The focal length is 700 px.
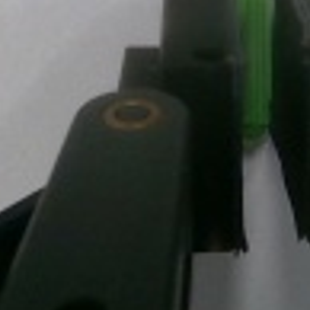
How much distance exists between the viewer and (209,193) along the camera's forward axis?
8.8cm

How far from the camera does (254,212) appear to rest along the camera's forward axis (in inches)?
4.22

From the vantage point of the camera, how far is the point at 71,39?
108 millimetres

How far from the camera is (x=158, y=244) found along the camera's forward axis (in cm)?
6.2

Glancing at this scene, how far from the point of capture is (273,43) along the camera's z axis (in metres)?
0.10

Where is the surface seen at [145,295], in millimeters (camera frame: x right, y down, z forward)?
(-1, 11, 58)

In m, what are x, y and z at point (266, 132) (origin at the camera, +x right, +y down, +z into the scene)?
(0.016, -0.003, 0.099)

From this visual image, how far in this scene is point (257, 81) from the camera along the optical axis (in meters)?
0.10

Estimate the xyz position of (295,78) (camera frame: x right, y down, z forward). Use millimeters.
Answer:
(18, -10, 87)

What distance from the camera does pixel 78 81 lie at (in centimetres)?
10.7

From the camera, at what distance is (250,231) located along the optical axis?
108 mm

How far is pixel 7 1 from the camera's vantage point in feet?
0.35
